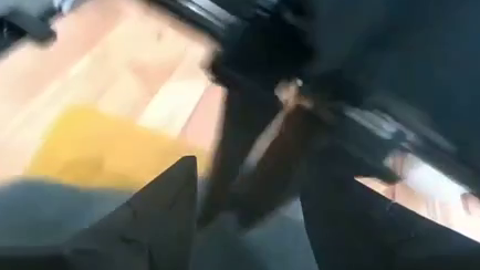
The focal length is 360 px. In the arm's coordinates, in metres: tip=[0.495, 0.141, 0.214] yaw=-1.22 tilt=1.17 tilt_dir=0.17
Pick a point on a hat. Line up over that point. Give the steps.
Hat: at (22, 214)
Spot straight below the gripper: below the image
Gap right in the image ≈ -0.086 m
Gap up in the image ≈ 0.075 m
Image right, in the arm's axes = (cos(yaw), sin(yaw)) = (cos(-1.22), sin(-1.22)) = (0.344, -0.939)
Image up, in the arm's axes = (-sin(yaw), cos(yaw)) = (0.939, 0.344)
Move = gap right * image right + gap up * image up = -0.086 * (0.344, -0.939) + 0.075 * (0.939, 0.344) = (0.041, 0.107) m
Target = tip + move = (0.495, 0.141) + (0.041, 0.107) = (0.536, 0.248) m
Distance to move = sqrt(0.041^2 + 0.107^2) = 0.115 m
Lined up before the move (within 0.02 m)? 0.115 >= 0.02, so no
